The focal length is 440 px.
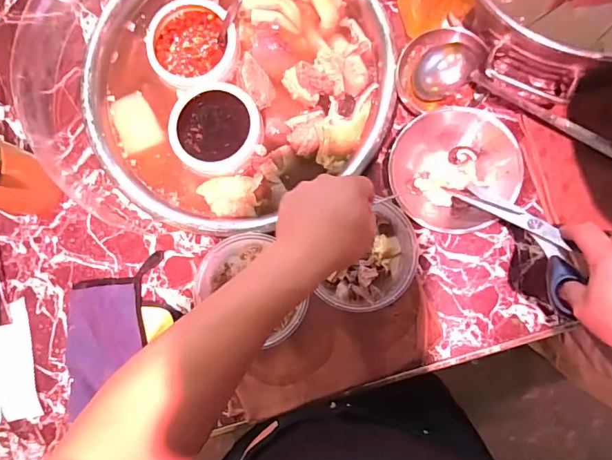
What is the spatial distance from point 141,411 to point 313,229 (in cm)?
19.5

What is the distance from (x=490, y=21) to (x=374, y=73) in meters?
0.15

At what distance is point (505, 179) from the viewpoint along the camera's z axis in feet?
1.82

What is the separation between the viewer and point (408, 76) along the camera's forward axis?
0.60 metres

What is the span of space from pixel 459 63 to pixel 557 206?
218 millimetres

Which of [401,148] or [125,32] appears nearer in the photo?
[401,148]

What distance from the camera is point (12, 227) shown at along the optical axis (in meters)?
0.63

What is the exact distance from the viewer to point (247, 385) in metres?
0.57

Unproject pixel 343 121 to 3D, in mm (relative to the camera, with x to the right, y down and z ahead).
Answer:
(50, -149, 614)

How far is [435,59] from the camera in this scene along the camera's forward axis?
57.7 centimetres

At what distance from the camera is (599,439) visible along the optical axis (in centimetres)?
133.4

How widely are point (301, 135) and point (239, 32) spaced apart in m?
0.18

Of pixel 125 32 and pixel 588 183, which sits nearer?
pixel 588 183

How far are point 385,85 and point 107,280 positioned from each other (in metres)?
0.46

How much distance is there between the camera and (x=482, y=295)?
0.57m

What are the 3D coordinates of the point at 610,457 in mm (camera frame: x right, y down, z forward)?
(882, 663, 1331)

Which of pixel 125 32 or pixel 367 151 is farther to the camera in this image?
pixel 125 32

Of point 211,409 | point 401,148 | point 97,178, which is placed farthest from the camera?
point 97,178

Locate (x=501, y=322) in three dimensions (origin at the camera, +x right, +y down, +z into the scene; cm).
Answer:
(24.3, 11.6, 56.6)

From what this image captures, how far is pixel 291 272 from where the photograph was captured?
1.220 ft

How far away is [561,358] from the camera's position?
3.249ft

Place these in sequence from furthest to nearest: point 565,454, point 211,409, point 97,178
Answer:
1. point 565,454
2. point 97,178
3. point 211,409

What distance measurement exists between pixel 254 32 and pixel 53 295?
47.4 cm
